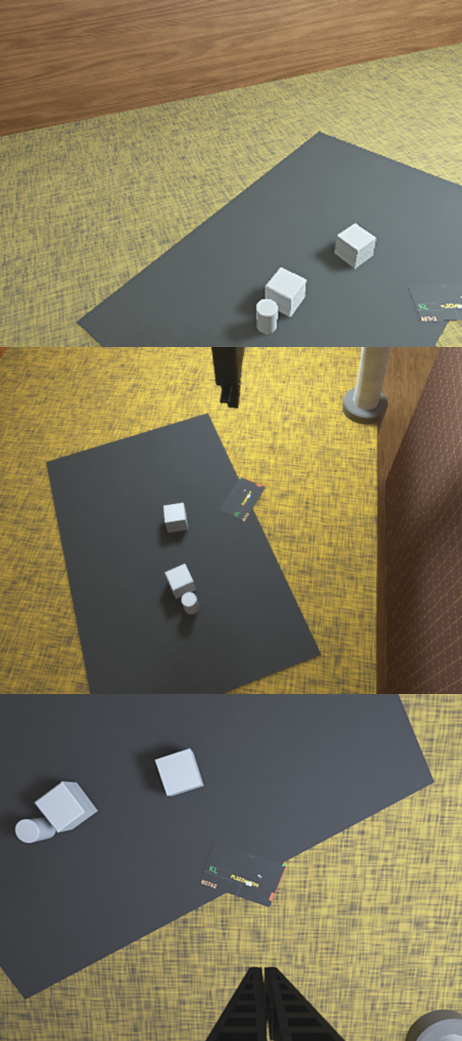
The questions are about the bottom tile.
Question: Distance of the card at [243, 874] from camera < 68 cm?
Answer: yes

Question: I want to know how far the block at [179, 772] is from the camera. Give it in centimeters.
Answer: The depth is 33.3 cm.

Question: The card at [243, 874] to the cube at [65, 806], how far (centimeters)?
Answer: Somewhere around 19.8 cm.

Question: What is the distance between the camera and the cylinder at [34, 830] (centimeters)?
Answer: Its depth is about 34.3 cm.

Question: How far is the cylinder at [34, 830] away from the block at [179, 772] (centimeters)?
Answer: I get 15.8 cm.

